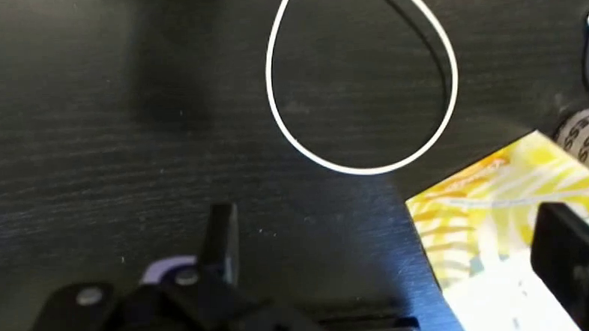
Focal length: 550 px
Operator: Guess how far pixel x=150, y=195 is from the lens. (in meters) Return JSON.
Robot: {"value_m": 0.443}
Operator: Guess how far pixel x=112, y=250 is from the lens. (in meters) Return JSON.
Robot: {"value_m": 0.460}
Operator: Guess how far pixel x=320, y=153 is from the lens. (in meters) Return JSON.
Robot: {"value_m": 0.430}
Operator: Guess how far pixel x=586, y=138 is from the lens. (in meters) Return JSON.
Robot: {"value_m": 0.382}
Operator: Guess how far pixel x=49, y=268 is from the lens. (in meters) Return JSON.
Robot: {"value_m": 0.466}
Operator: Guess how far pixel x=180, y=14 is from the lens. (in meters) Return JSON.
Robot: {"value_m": 0.394}
